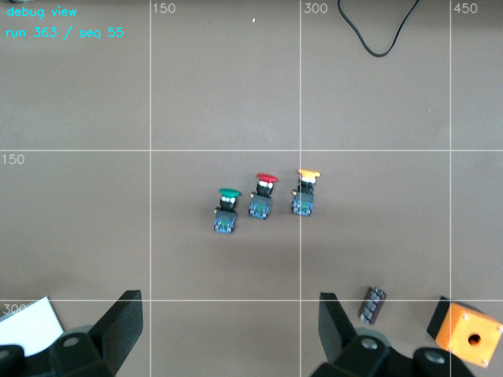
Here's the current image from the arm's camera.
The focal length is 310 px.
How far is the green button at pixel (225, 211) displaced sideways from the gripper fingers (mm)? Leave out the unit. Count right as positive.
-35

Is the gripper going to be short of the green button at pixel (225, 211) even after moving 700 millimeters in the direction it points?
Nope

